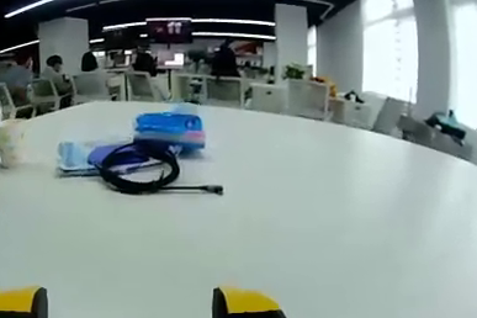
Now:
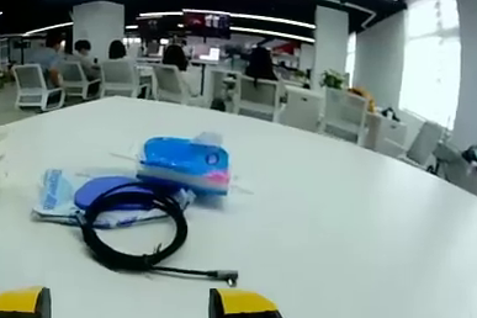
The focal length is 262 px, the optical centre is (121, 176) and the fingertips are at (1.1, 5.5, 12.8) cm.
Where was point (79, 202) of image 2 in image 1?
[93, 161]
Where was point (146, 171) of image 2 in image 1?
[141, 136]
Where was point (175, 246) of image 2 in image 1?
[173, 177]
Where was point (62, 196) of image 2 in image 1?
[77, 159]
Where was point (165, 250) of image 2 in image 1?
[166, 178]
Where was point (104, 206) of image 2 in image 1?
[113, 161]
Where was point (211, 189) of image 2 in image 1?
[192, 143]
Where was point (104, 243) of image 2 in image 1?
[121, 178]
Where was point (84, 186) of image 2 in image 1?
[93, 151]
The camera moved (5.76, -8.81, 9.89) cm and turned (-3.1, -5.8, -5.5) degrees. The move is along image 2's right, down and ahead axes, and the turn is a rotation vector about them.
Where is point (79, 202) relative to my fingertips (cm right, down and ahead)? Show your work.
In image 1: (93, 161)
Lens distortion: small
Corrected for the turn = (93, 161) rotated by (3.1, 5.8, 5.5) degrees = (122, 146)
Disparity in y = 146 - 202 = -56 px
Pixels from centre = 146 - 176 = -30 px
Depth = (focal length * move down - pixels from centre * move ahead) / disparity = (262 * (-8.81) - (-30) * 9.89) / (-56) = (-2308.22 - (-296.7)) / (-56) = -2011.52 / (-56) = 35.9 cm
Right of the camera = (x - centre x) * depth / focal length = (79 - 121) * 35.9 / 262 = -5.8 cm
Down from the camera = (y - centre y) * depth / focal length = (202 - 176) * 35.9 / 262 = 3.6 cm
From the fingertips = (right, down, depth) - fingertips = (-5.8, 3.6, 35.9) - (1.1, 5.5, 12.8) = (-6.9, -1.9, 23.1) cm
Between the fingers? no
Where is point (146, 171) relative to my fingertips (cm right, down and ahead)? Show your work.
In image 1: (141, 136)
Lens distortion: small
Corrected for the turn = (141, 136) rotated by (3.1, 5.8, 5.5) degrees = (173, 124)
Disparity in y = 124 - 171 = -47 px
Pixels from centre = 124 - 176 = -52 px
Depth = (focal length * move down - pixels from centre * move ahead) / disparity = (262 * (-8.81) - (-52) * 9.89) / (-47) = (-2308.22 - (-514.28)) / (-47) = -1793.94 / (-47) = 38.2 cm
Right of the camera = (x - centre x) * depth / focal length = (146 - 121) * 38.2 / 262 = 3.6 cm
Down from the camera = (y - centre y) * depth / focal length = (171 - 176) * 38.2 / 262 = -0.7 cm
From the fingertips = (right, down, depth) - fingertips = (3.6, -0.7, 38.2) - (1.1, 5.5, 12.8) = (2.5, -6.2, 25.4) cm
Between the fingers? no
